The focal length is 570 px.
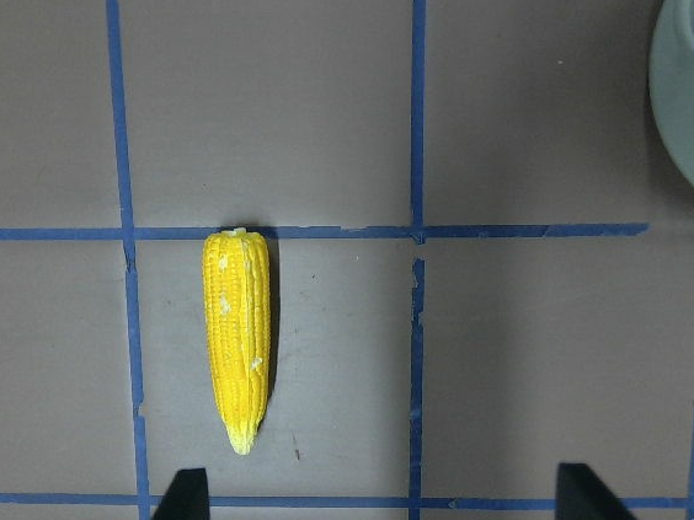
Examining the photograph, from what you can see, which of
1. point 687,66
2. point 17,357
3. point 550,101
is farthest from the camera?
point 17,357

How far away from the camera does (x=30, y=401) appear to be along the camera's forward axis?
491 mm

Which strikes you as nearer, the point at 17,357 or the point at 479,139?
the point at 479,139

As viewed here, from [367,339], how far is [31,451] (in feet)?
1.039

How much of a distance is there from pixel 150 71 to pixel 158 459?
1.081 ft

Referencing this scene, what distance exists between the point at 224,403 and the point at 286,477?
3.90 inches

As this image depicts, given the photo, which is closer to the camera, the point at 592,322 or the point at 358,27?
the point at 358,27

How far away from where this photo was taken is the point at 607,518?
11.8cm

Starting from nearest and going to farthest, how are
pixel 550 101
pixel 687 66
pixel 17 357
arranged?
pixel 687 66, pixel 550 101, pixel 17 357

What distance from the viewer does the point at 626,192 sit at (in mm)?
460

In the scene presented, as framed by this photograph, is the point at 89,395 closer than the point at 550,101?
No

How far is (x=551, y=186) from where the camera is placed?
1.509 ft

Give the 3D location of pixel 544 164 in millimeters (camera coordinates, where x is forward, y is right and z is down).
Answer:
(458, 157, -76)

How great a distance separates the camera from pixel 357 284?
0.473 m

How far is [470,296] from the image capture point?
47.3 cm

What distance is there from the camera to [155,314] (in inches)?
18.88

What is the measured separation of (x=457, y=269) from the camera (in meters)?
0.470

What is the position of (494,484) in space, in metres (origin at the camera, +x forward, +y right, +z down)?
(0.495, 0.128, 0.197)

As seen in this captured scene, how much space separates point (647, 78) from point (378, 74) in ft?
0.684

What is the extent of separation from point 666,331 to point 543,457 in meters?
0.148

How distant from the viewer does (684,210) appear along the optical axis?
0.461 meters

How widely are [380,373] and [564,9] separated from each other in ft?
1.056

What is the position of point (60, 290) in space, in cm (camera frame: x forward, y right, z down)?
(47.7, -24.3, 2.6)
